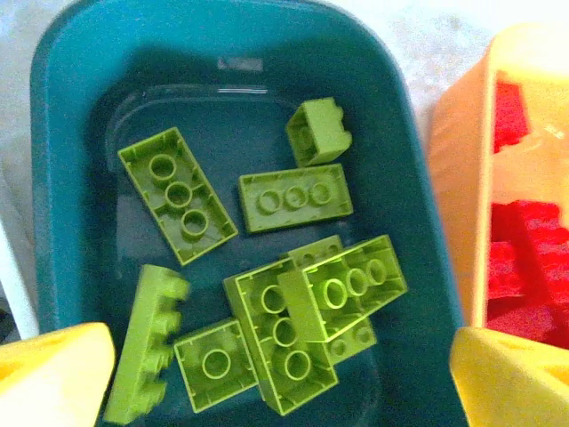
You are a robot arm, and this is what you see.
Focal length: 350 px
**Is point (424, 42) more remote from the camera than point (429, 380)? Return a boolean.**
True

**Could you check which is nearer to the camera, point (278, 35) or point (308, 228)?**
Point (278, 35) is in front.

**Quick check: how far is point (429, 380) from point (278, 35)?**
About 0.191 m apart.

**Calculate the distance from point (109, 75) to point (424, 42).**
Roughly 0.236 m in a straight line.

